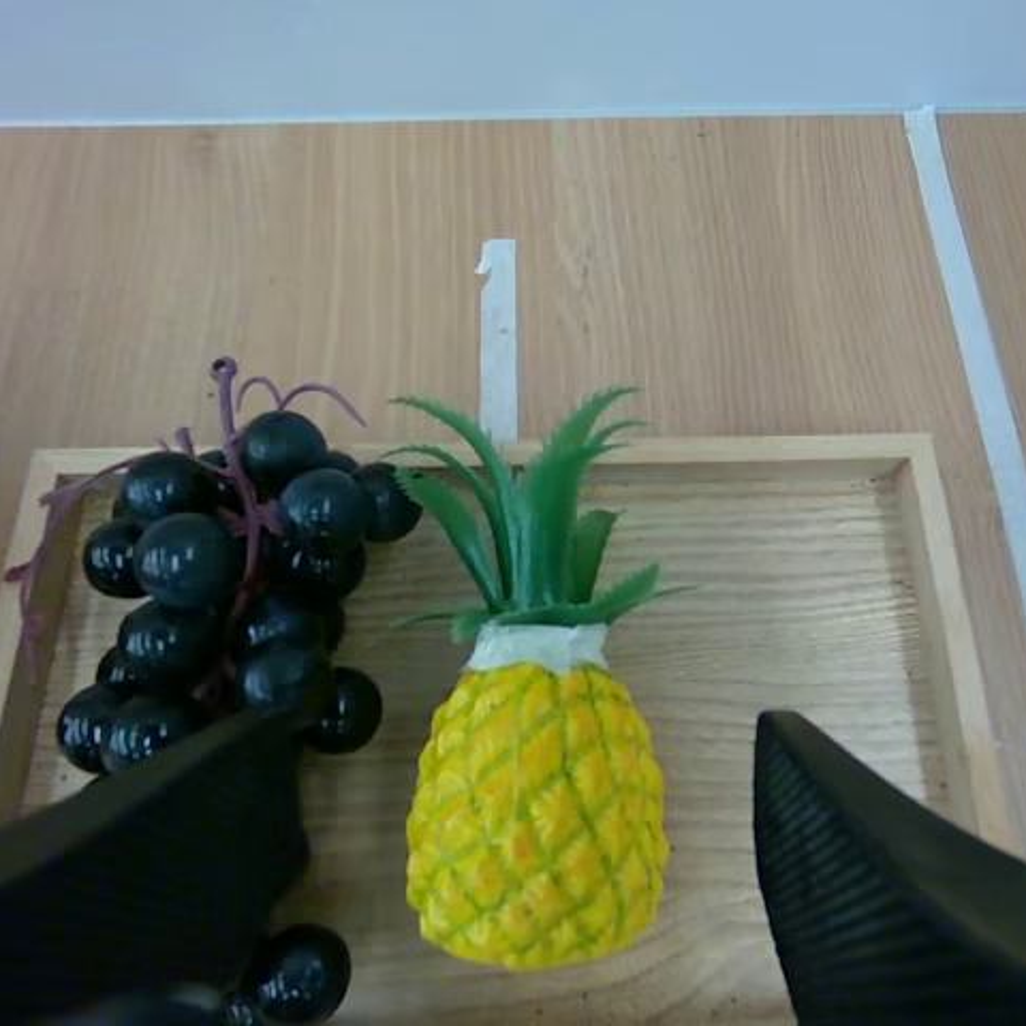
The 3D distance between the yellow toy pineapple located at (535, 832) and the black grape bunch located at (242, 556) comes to 91 millimeters.
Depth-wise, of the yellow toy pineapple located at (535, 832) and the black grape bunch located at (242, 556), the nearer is the yellow toy pineapple.
